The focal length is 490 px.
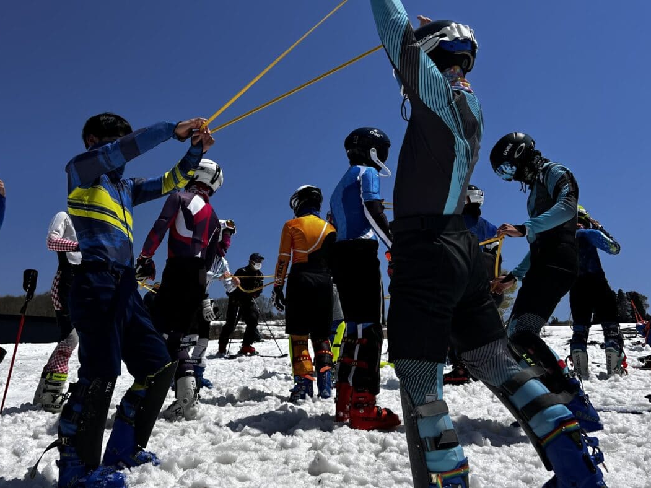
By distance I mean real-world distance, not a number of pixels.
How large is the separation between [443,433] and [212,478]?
1300mm

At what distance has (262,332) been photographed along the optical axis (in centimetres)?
1849

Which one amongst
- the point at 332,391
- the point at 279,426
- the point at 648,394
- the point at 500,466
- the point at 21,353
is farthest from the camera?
the point at 21,353

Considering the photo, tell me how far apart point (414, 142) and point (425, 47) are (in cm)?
57

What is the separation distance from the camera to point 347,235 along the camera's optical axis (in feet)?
13.7

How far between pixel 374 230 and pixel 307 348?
1759 mm

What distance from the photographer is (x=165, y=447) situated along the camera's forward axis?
3.20 m

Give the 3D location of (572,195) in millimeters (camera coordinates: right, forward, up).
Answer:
(1692, 3508, 336)

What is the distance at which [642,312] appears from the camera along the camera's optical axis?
17780 mm

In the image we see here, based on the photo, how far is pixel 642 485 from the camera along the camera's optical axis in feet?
7.98

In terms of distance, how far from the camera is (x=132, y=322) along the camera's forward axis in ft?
8.79

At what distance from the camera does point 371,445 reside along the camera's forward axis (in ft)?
10.0

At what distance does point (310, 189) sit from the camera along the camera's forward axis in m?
5.75

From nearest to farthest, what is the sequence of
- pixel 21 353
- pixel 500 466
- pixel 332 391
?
pixel 500 466 < pixel 332 391 < pixel 21 353

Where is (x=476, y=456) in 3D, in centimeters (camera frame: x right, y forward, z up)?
(87, 293, -125)

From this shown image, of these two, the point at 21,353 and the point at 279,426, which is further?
the point at 21,353

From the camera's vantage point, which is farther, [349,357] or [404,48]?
[349,357]

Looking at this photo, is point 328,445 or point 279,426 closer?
point 328,445

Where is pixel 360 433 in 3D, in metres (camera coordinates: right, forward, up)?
(0.23, 3.37, -1.30)

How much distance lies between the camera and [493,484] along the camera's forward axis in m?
2.45

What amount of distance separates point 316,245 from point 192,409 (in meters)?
2.20

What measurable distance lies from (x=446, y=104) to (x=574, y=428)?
4.69 feet

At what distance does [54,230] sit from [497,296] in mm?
5127
